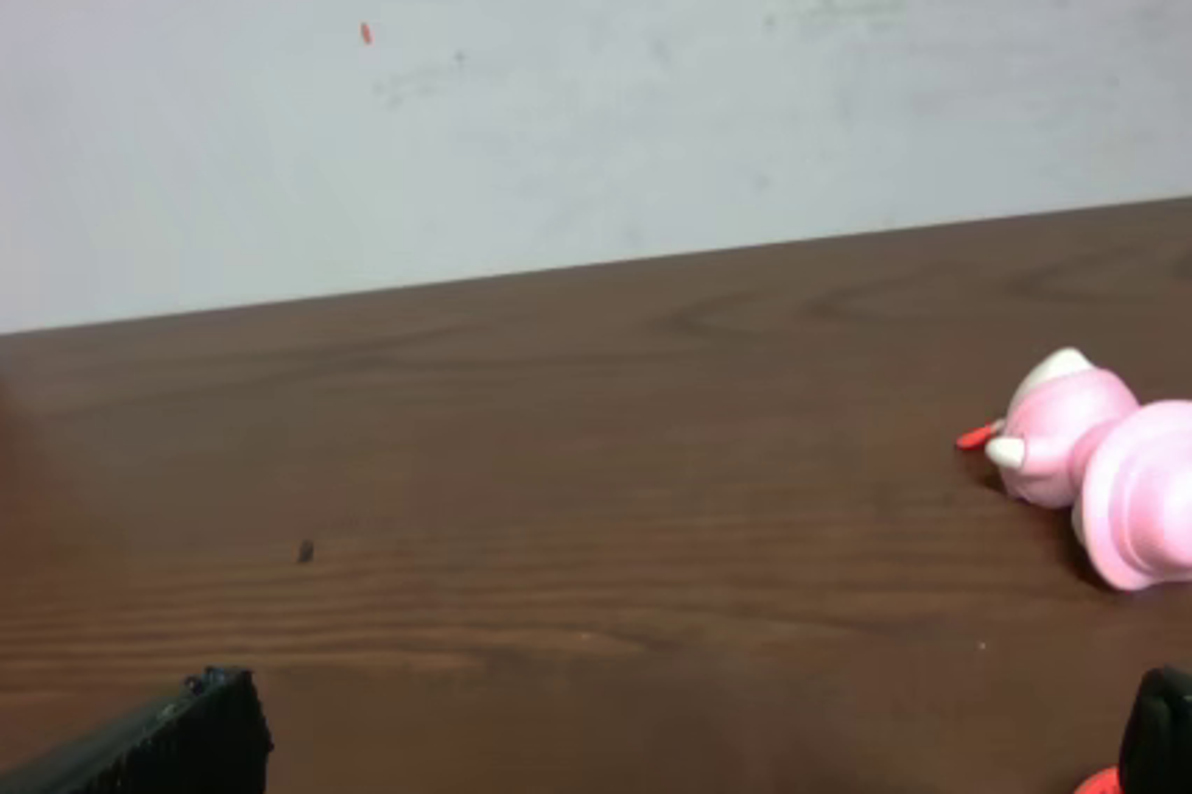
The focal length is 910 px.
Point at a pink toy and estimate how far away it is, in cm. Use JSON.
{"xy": [1159, 473], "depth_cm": 29.3}
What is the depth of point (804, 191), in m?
0.591
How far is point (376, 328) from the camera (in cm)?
58.7
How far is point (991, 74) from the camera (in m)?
0.547
